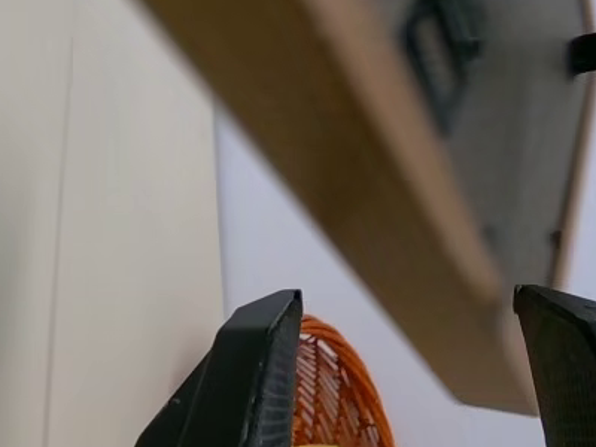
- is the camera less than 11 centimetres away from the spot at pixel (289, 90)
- Yep.
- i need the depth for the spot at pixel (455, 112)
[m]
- 0.10 metres.
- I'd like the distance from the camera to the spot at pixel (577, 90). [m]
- 0.18 metres.
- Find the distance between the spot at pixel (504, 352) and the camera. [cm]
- 11 centimetres.
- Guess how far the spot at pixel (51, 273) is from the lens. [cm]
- 27 centimetres.
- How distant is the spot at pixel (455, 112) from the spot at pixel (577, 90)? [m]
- 0.10 metres.
